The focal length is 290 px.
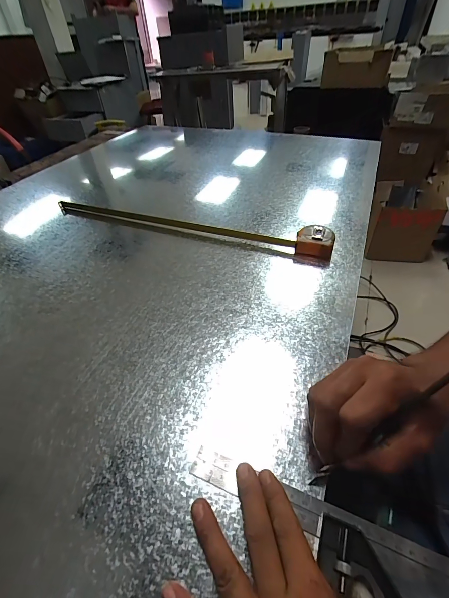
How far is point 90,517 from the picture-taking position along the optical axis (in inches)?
9.47

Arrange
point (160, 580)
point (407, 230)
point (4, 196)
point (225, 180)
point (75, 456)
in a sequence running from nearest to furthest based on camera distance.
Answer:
point (160, 580)
point (75, 456)
point (4, 196)
point (407, 230)
point (225, 180)

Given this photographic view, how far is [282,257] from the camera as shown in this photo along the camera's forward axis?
48.1 centimetres

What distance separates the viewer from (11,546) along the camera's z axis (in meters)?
0.230

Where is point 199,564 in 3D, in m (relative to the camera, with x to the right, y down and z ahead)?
(-0.019, 0.198, 0.217)

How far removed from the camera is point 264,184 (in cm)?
66.9

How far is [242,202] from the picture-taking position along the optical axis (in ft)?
1.976

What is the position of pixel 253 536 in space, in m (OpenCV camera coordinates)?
(0.021, 0.168, 0.206)

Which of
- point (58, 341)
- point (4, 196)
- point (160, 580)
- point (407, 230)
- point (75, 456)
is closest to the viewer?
point (160, 580)

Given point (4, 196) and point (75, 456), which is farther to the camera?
point (4, 196)

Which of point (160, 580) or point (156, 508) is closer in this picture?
point (160, 580)

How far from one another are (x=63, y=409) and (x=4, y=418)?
0.194 ft

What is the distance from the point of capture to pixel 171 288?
433 millimetres

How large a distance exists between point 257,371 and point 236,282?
0.154m

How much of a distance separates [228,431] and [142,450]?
0.083 m

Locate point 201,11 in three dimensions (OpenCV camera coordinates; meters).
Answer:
(-0.122, -1.532, 1.552)

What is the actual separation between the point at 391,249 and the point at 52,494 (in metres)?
1.649

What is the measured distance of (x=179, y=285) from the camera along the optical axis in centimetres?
43.8

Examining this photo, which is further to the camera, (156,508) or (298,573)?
(156,508)

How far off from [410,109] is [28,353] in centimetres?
194.5

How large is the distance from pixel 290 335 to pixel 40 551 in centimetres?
30.4

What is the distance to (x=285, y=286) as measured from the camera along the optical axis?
427 mm

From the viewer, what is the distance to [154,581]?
211 mm
